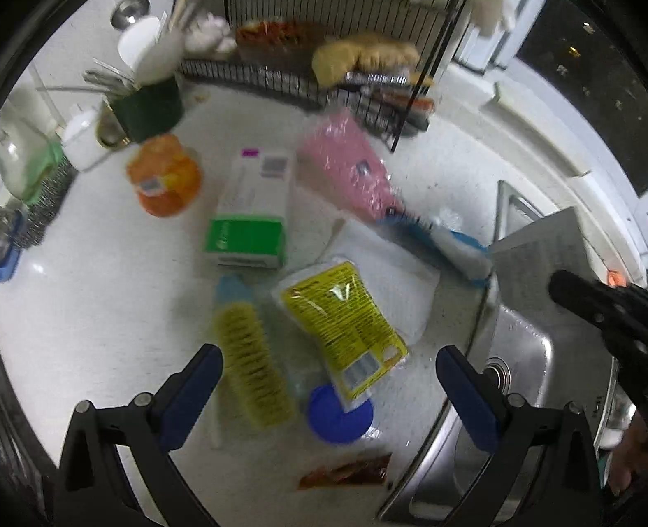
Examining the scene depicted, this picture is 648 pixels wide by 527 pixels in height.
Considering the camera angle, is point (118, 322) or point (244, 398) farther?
point (118, 322)

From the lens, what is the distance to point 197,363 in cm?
8.2

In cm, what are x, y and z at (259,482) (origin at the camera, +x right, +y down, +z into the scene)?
(-5.2, 17.1, 13.6)

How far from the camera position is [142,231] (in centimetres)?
20.2

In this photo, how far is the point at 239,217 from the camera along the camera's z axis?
0.190 meters

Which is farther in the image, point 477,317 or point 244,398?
point 477,317

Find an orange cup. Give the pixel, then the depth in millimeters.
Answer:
(162, 176), 165 millimeters

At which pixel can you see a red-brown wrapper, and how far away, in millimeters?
(344, 474), 144 millimeters

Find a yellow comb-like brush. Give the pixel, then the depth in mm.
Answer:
[252,365], 146 mm

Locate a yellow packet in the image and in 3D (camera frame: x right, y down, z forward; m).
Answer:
[344, 319], at (0.014, 0.039, 0.171)

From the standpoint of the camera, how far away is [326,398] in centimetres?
15.8

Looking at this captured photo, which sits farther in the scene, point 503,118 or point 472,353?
point 503,118

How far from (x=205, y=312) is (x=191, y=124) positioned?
25.0cm

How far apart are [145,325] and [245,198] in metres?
0.141

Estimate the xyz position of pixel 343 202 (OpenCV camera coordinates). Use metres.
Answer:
(0.018, -0.058, 0.234)

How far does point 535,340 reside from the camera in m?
0.201

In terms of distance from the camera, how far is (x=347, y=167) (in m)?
0.229

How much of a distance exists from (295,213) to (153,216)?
147 mm

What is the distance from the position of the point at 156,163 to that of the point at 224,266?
0.367 ft

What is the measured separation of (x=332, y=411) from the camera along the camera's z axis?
0.153 m

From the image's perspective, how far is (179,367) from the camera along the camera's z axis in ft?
0.539

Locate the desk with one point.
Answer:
(97, 316)

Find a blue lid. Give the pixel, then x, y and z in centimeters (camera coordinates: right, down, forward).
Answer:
(337,418), at (1.0, 10.8, 15.1)
